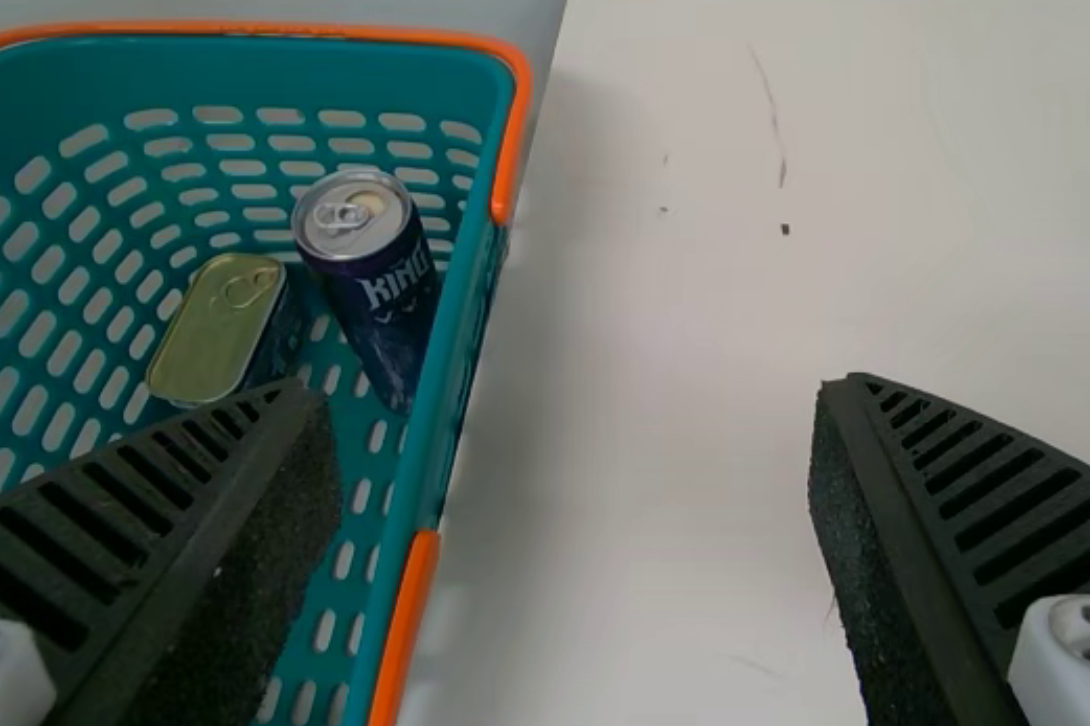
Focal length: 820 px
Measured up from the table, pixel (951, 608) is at 8.8 in.
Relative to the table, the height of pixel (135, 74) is 0.8 in.
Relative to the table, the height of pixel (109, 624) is 8.9 in.
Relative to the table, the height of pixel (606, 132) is 0.0 in.
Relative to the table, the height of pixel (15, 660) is 9.3 in.
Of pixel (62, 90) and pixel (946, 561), pixel (946, 561) is higher.
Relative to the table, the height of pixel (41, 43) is 1.8 in.
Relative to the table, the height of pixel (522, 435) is 0.0 in.
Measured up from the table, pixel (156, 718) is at 8.9 in.
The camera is 11.9 in above the table.
